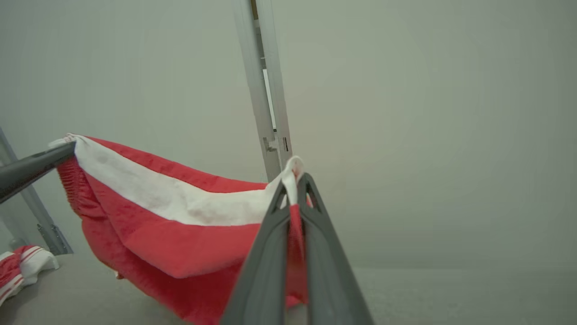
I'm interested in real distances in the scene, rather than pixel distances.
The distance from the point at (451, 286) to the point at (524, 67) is 431 millimeters.
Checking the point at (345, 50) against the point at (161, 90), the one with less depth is the point at (345, 50).
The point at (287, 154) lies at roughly 552 millimeters from the camera.
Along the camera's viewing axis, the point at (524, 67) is 394 millimeters out.
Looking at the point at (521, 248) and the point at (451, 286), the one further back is the point at (521, 248).
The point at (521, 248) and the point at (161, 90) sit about 992 millimeters from each other.
